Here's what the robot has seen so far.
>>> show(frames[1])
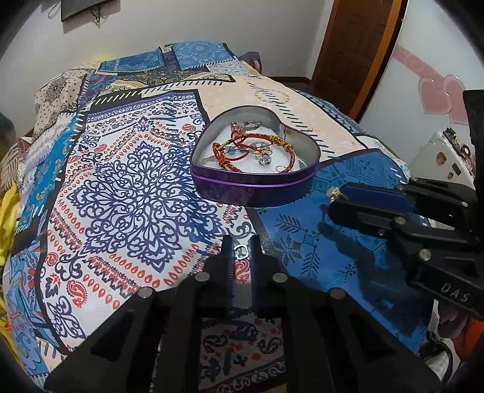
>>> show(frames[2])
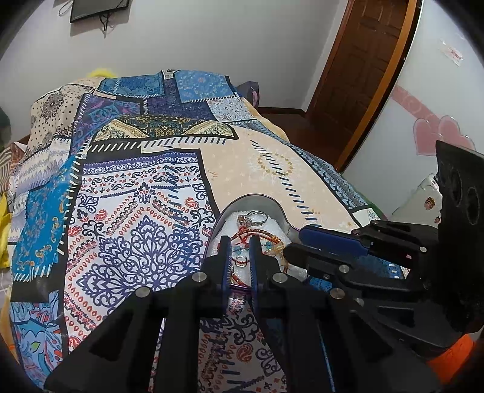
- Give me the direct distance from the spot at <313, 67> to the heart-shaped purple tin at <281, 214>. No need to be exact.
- about 83 in
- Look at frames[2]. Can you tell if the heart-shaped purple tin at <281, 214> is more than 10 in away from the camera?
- no
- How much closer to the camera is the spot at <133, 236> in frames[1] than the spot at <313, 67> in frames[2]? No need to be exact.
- 58 in
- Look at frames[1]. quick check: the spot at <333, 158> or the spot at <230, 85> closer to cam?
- the spot at <333, 158>
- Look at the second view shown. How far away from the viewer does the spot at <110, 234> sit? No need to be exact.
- about 6 in
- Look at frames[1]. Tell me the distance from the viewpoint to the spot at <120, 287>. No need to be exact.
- about 3 in
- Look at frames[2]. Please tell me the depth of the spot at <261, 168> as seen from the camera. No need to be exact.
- about 10 in
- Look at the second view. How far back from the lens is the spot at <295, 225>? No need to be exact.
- about 8 in
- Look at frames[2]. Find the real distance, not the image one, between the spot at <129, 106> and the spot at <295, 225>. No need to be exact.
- about 22 in
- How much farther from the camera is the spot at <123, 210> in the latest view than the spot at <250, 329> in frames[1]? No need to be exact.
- 3 in
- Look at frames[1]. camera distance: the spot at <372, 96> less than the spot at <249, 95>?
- no
